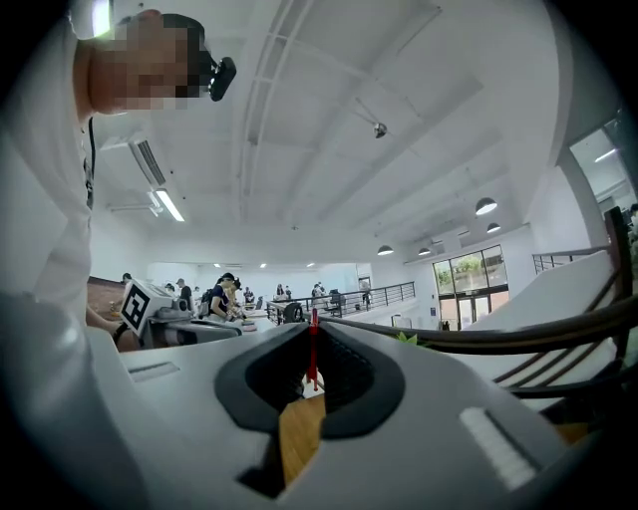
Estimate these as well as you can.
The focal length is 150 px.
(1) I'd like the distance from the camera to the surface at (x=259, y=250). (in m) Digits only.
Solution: 4.50
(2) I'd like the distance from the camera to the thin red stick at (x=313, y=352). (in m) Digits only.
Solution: 0.09
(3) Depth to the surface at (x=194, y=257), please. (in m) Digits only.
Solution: 3.78
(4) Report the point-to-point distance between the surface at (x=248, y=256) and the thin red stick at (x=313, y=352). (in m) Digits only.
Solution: 4.74
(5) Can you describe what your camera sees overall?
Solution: I see a large, bright room with white walls and a high white ceiling with lamps, viewed through a wide fisheye lens. My dark gripper jaws are in front, with a thin red item between them, and a person in white stands close by on the left. Further back there are other people, dark railings and tall windows.
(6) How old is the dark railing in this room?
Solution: I can't tell the railing's age from this photo.
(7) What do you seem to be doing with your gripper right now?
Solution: Holding or gripping a thin red object.
